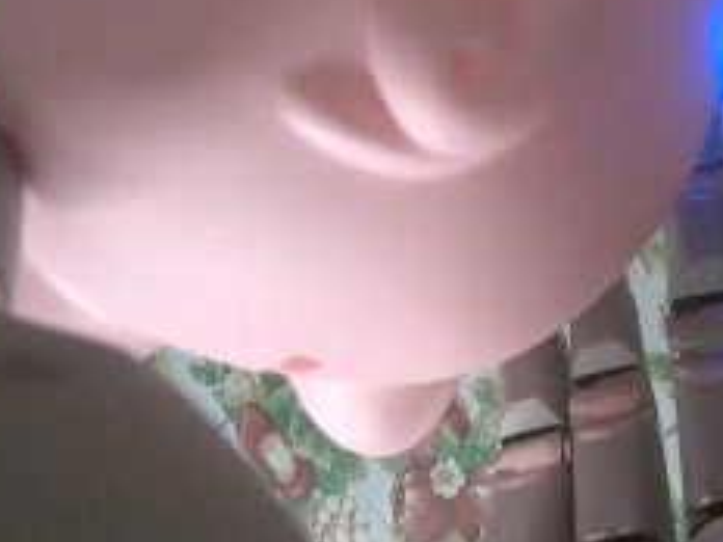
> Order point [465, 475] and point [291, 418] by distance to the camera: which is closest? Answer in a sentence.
Point [465, 475] is closer.
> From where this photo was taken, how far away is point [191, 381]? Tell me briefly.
About 72.4cm from the camera.
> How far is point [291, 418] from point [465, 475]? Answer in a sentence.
The distance is about 17.2cm.
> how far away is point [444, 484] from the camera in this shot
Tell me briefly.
Approximately 58.0cm.
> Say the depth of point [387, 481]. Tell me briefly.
60.9cm, roughly.
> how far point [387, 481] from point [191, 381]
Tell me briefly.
Estimated: 21.5cm.
